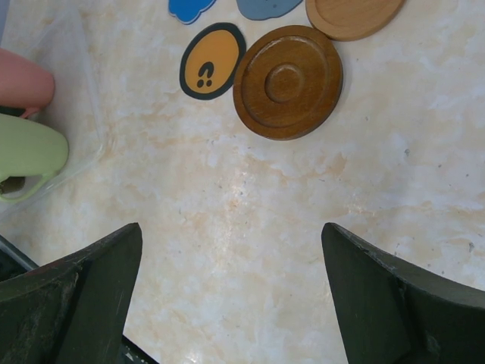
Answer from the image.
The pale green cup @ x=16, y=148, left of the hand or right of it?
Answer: left
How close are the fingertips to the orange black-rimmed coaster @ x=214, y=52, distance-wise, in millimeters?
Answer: 276 millimetres
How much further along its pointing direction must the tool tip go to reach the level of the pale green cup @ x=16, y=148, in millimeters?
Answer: 219 millimetres
